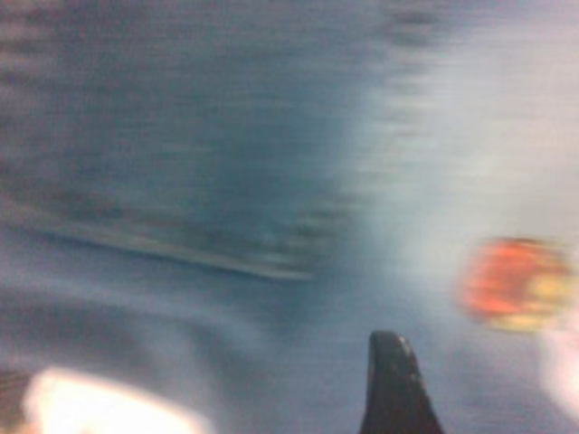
Estimate how far from the lens pixel (519, 49) is. [millimeters]
180 millimeters from the camera.

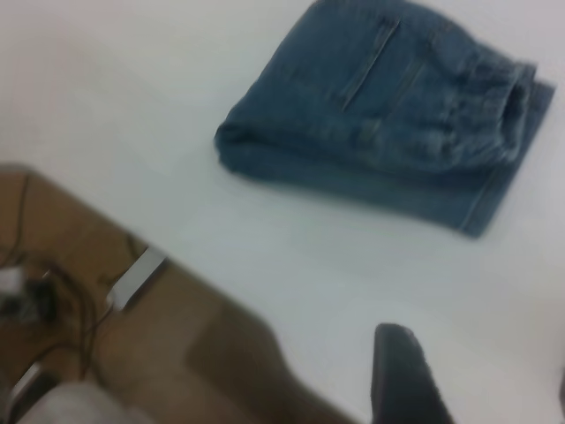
Estimate how far from the lens pixel (427, 255) is. [millimeters]
446 millimeters from the camera.

